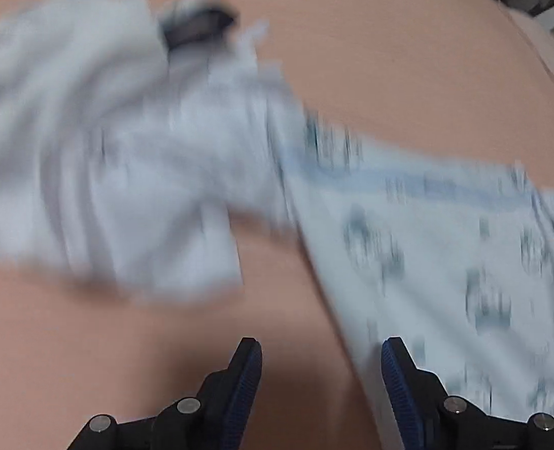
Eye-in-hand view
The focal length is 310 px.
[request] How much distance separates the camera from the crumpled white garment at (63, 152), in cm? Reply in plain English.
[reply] In camera coordinates, the crumpled white garment at (63, 152) has a depth of 12.0 cm.
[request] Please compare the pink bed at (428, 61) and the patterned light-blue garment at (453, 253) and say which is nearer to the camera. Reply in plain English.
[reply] Between the pink bed at (428, 61) and the patterned light-blue garment at (453, 253), the lens is nearest to the patterned light-blue garment.
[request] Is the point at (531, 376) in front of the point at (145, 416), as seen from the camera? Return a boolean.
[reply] false
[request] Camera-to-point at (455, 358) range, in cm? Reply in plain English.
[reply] The camera is separated from the point at (455, 358) by 14.6 cm.
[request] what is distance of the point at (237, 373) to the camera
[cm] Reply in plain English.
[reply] Seen from the camera, the point at (237, 373) lies at a depth of 8.1 cm.
